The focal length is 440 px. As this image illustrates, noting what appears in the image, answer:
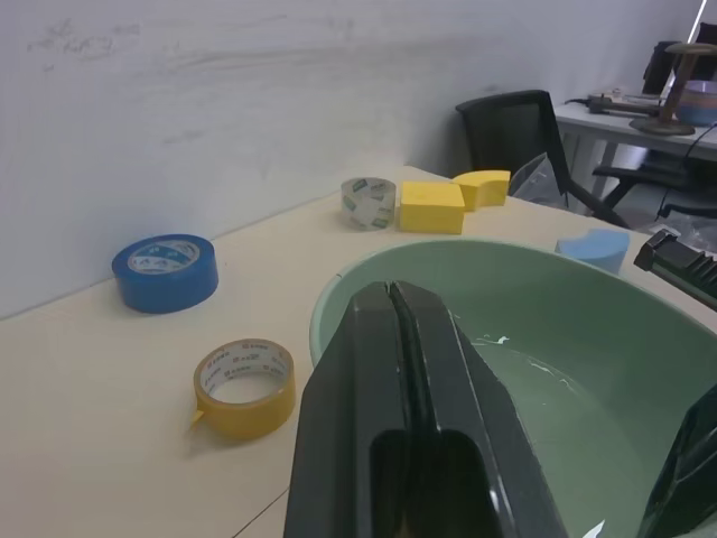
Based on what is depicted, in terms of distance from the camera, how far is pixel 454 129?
974 mm

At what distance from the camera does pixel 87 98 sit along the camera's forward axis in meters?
0.472

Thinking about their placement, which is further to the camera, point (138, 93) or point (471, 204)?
point (471, 204)

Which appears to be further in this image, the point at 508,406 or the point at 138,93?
the point at 138,93

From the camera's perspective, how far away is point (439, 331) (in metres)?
0.071

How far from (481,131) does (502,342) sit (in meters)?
0.848

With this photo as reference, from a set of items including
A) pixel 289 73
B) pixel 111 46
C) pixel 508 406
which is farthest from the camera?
pixel 289 73

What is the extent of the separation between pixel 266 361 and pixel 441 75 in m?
0.713

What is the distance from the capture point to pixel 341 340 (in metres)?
0.072

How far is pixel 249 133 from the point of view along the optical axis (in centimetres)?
62.4

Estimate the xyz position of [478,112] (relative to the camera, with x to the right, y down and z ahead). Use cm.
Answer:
(26.5, -34.9, 96.9)

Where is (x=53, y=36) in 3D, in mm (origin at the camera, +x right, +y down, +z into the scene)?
(-300, -232, 431)

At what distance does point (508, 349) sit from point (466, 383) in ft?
0.573

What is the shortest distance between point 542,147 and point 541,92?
0.452 feet

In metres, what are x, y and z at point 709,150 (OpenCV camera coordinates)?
(0.880, -0.302, 1.092)

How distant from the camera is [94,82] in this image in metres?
0.470

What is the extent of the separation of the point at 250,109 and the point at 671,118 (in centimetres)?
120.0

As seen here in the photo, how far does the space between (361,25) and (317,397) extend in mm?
753

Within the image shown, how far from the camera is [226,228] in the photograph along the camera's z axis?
653 millimetres

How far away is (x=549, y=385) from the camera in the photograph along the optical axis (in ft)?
0.682

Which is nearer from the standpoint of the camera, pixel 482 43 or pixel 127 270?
pixel 127 270

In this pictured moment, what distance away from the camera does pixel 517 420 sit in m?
0.061

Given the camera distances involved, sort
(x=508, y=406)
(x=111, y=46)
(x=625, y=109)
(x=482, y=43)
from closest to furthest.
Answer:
(x=508, y=406), (x=111, y=46), (x=482, y=43), (x=625, y=109)
